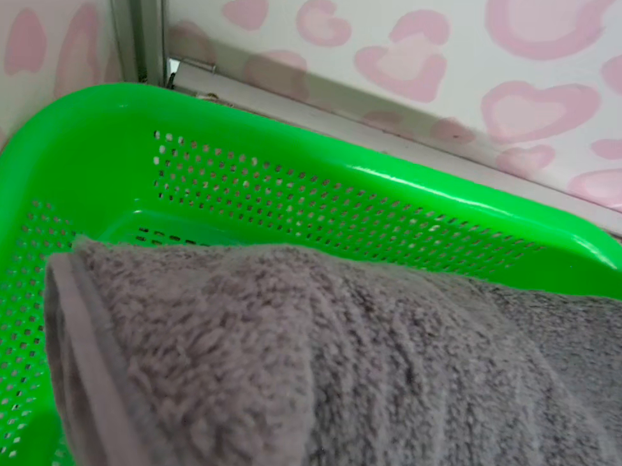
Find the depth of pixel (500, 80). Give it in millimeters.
~331 millimeters

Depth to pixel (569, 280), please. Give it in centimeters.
~30.4 centimeters

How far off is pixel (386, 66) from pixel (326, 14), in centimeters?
~6.0 centimeters

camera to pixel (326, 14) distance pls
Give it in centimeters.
~29.9 centimeters

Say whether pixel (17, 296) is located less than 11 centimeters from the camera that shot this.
no

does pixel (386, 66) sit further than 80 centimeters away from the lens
no

